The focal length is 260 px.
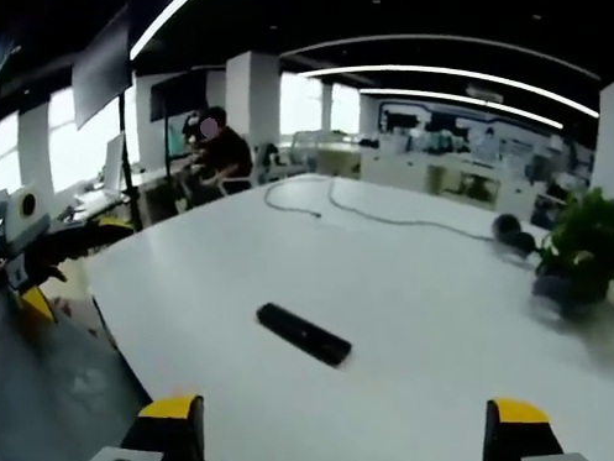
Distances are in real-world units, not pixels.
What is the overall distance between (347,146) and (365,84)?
3.27 m

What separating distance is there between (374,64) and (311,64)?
3.917 feet

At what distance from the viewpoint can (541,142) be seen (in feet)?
12.06

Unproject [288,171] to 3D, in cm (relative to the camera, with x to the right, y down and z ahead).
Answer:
(-20.4, -63.0, 272.2)

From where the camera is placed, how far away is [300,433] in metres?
0.20

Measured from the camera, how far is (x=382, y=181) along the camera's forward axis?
8.892ft

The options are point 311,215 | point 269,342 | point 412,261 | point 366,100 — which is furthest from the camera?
point 366,100

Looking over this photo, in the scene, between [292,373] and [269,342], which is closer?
[292,373]

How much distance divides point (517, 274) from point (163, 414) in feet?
2.14

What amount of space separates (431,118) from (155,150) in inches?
210.59

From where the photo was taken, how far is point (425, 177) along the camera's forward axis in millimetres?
2451

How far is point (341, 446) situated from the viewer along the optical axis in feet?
0.61

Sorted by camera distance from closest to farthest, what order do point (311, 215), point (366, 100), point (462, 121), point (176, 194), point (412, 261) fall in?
point (412, 261)
point (311, 215)
point (176, 194)
point (462, 121)
point (366, 100)

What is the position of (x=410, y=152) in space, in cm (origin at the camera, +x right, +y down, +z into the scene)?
(119.0, -96.4, 284.4)

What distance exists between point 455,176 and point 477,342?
13.468 feet

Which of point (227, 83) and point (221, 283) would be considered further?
point (227, 83)

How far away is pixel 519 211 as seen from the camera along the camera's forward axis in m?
1.91

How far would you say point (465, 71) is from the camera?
341.6 cm

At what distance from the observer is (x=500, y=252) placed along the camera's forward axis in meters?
0.55

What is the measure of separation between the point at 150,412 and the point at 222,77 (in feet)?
15.98

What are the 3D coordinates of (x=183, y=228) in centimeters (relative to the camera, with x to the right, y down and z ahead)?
(-38.5, -2.0, 75.2)

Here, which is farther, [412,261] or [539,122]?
[539,122]

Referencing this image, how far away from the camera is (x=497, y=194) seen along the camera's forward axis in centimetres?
207.1
